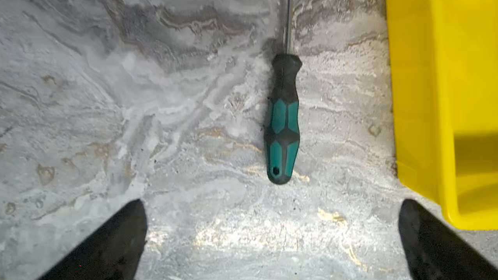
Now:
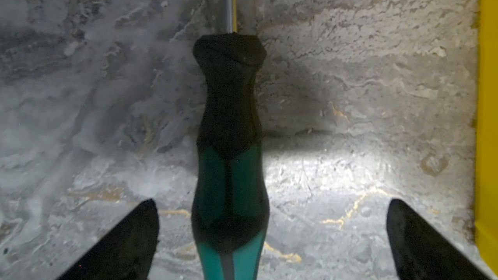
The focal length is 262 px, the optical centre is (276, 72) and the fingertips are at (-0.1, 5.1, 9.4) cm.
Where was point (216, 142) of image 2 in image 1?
[282, 97]
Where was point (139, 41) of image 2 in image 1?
[242, 56]
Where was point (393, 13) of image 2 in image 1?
[353, 55]
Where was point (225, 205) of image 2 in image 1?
[285, 125]
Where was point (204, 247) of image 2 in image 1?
[274, 143]
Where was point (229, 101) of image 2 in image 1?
[289, 79]
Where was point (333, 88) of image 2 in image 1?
[327, 87]
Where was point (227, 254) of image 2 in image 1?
[285, 146]
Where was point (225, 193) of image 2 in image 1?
[285, 119]
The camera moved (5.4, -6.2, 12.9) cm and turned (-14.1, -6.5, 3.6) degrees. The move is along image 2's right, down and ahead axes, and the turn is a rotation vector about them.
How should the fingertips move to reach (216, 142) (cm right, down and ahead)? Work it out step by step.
In image 1: (282, 97)
Lens distortion: small
With the camera's turn undone = (282, 97) rotated by (14.1, 6.5, -3.6) degrees = (312, 31)
Shift in y = 31 - 142 = -111 px
Pixels from centre = 31 - 72 = -41 px
Depth = (focal length * move down - pixels from centre * move ahead) / shift = (262 * (-6.2) - (-41) * 12.9) / (-111) = (-1624.4 - (-528.9)) / (-111) = -1095.5 / (-111) = 9.9 cm
Right of the camera = (x - centre x) * depth / focal length = (216 - 276) * 9.9 / 262 = -2.3 cm
Down from the camera = (y - centre y) * depth / focal length = (142 - 72) * 9.9 / 262 = 2.6 cm
Offset = (right, down, depth) - fingertips = (-2.3, 2.6, 9.9) - (-0.1, 5.1, 9.4) = (-2.2, -2.5, 0.5) cm
Between the fingers? no
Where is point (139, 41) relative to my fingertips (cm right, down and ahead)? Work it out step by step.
In image 1: (242, 56)
Lens distortion: small
With the camera's turn undone = (242, 56) rotated by (14.1, 6.5, -3.6) degrees = (268, -9)
Shift in x = 268 - 139 = 129 px
Pixels from centre = 268 - 276 = -8 px
Depth = (focal length * move right - pixels from centre * move ahead) / shift = (262 * 5.4 - (-8) * 12.9) / 129 = (1414.8 - (-103.2)) / 129 = 1518 / 129 = 11.8 cm
Right of the camera = (x - centre x) * depth / focal length = (139 - 276) * 11.8 / 262 = -6.2 cm
Down from the camera = (y - centre y) * depth / focal length = (41 - 72) * 11.8 / 262 = -1.4 cm
Offset = (right, down, depth) - fingertips = (-6.2, -1.4, 11.8) - (-0.1, 5.1, 9.4) = (-6.1, -6.5, 2.4) cm
Between the fingers? no
